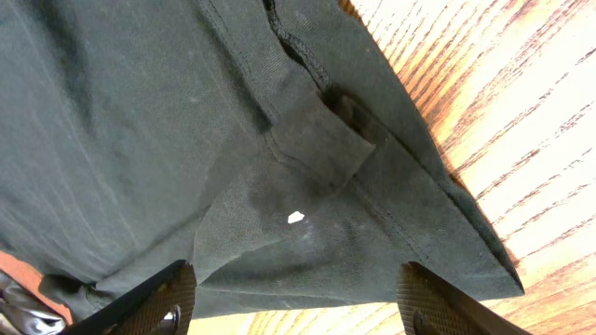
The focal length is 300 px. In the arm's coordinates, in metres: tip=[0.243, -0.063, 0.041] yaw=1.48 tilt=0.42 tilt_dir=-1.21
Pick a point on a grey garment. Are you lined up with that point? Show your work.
Grey garment: pixel (179, 139)
Where the gripper would land: (335, 191)
Gap right in the image: about -0.089 m
Gap up in the image: about 0.002 m
Image right, in the arm's axes = (cos(yaw), sin(yaw)) = (cos(1.48), sin(1.48)) = (0.091, 0.996)
Image up, in the arm's axes = (-sin(yaw), cos(yaw)) = (-0.996, 0.091)
Move = gap right * image right + gap up * image up = -0.089 * (0.091, 0.996) + 0.002 * (-0.996, 0.091) = (-0.010, -0.088) m
New position = tip + move = (0.243, -0.063) + (-0.010, -0.088) = (0.233, -0.151) m
Length of the move = sqrt((-0.010)^2 + (-0.088)^2) = 0.089 m
Lined up (within 0.02 m)? 0.089 >= 0.02, so no
